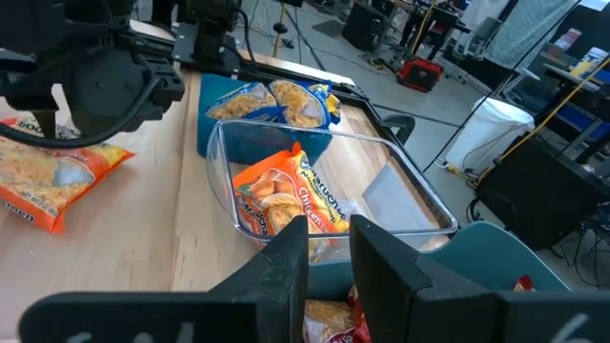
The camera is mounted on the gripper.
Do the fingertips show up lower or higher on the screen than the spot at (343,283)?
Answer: higher
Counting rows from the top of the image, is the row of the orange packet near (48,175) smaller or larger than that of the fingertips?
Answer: smaller
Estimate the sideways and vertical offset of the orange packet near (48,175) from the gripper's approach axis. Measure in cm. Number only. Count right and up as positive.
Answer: -23.3, -4.0
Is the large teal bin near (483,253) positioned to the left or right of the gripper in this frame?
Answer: right
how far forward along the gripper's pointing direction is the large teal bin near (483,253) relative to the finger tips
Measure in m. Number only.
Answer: 0.172
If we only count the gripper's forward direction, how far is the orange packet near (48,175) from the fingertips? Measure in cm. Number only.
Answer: 15.2
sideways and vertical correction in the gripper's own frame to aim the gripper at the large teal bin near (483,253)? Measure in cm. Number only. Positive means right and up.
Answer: 17.5, -13.3
